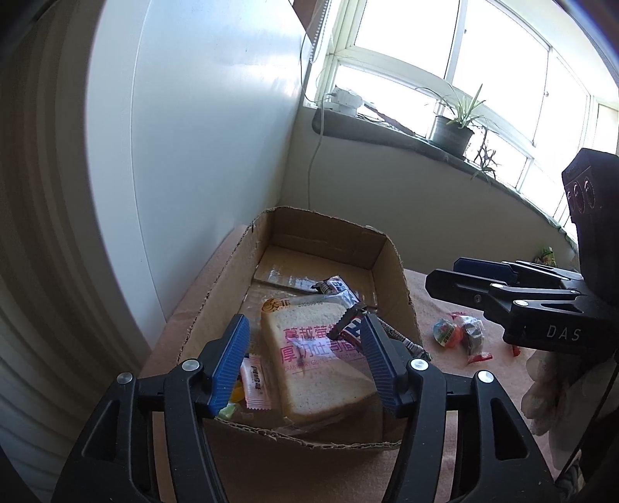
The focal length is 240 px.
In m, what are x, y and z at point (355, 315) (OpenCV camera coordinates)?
(0.040, 0.046, 0.182)

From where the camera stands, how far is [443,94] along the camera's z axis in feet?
3.267

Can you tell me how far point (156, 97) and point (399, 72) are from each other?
1440mm

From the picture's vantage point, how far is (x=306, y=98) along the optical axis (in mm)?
578

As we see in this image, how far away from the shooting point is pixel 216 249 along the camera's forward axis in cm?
31.2

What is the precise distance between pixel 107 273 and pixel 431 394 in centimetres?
17.1

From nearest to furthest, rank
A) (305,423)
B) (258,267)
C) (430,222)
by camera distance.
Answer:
1. (305,423)
2. (258,267)
3. (430,222)

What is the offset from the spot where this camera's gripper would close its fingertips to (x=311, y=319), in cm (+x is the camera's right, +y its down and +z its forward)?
(0.6, 1.7, 6.1)

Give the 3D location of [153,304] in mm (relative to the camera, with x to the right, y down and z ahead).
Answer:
(-128, 40, 168)

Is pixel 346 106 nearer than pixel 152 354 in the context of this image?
No

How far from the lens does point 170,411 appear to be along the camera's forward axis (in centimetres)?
5.1

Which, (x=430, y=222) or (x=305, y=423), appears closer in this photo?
(x=305, y=423)

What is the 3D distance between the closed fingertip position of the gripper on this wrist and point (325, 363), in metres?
0.059

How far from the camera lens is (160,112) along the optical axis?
0.385 ft

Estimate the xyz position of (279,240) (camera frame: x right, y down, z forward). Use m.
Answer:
(-0.036, -0.023, 0.327)

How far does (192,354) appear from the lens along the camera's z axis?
5.32 inches

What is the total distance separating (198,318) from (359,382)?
0.409 ft

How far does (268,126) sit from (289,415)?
437 millimetres

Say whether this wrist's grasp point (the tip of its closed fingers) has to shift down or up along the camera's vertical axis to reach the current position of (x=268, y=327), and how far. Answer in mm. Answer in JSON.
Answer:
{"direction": "down", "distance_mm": 23}

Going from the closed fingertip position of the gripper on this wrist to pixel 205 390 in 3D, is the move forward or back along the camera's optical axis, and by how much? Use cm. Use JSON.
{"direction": "back", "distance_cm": 6.4}

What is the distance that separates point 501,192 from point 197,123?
92.6 centimetres

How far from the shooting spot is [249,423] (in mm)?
137

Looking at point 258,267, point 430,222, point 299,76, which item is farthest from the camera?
point 430,222

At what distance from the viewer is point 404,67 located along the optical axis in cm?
95.6

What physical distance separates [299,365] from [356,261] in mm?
198

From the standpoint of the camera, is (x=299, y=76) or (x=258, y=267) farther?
(x=299, y=76)

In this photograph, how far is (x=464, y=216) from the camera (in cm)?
68.9
